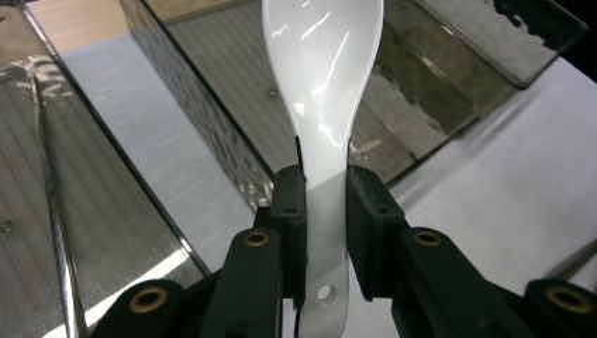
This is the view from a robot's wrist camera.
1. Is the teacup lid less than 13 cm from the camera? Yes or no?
I don't see any teacup lid in this image.
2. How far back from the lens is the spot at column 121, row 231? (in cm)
I'd estimate 19.8 cm.
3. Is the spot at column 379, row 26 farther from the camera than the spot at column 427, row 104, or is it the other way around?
The spot at column 427, row 104 is further.
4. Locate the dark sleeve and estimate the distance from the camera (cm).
No dark sleeve in view, so I can't say.
